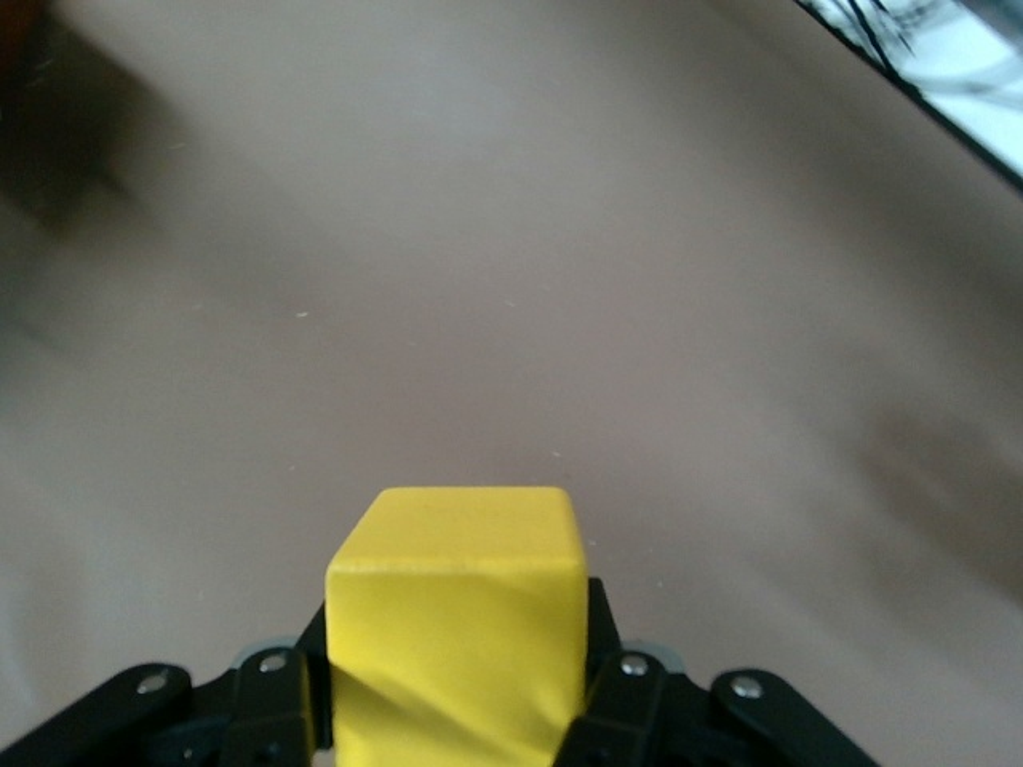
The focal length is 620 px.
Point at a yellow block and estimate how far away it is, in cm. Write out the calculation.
Location: (456, 584)
Edges: (328, 627), (585, 627)
Apparent span = 585 - 328 = 257 px
Physical span ≈ 5.3 cm
Distance from the camera = focal length · physical span / apparent span = 620 · 5.3 / 257 = 12.8 cm
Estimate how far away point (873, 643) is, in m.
0.552
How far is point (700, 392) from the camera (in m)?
0.537
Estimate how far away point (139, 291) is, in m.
0.580
